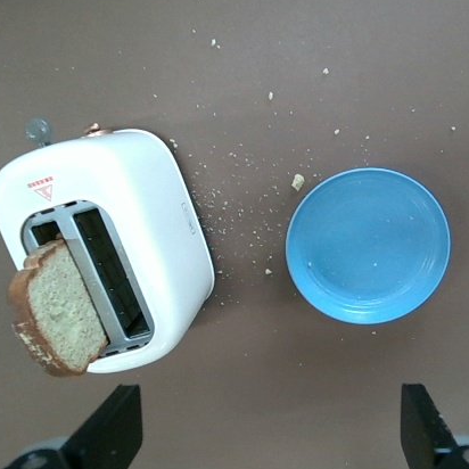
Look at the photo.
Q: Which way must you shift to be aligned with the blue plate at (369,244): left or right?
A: Right
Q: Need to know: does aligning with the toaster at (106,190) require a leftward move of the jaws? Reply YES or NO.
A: YES
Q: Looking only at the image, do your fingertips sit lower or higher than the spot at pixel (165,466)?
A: Higher
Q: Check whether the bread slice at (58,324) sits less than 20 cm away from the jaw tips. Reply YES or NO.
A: NO
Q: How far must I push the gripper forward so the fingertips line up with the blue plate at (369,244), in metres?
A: 0.387 m
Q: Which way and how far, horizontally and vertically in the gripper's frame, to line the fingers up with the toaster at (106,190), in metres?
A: 0.158 m left / 0.074 m up
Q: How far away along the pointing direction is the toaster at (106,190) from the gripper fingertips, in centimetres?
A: 22.2 cm
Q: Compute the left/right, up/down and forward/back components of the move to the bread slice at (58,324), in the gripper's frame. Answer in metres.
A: 0.189 m left / 0.036 m down / 0.193 m forward
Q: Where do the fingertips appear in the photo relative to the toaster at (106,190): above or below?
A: Below
